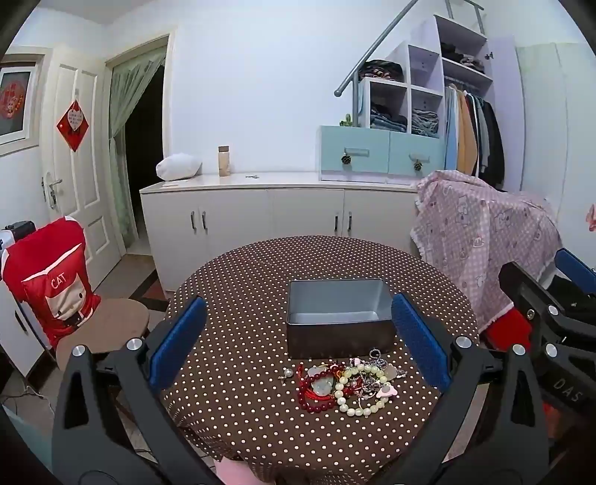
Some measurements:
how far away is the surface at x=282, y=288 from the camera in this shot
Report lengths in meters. 0.413 m
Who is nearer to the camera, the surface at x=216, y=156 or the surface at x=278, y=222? the surface at x=278, y=222
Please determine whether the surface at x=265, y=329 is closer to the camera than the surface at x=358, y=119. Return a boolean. true
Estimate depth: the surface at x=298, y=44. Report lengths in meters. 1.169 m
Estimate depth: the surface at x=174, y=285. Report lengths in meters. 1.293 m
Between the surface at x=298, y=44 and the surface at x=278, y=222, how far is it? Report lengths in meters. 1.202 m
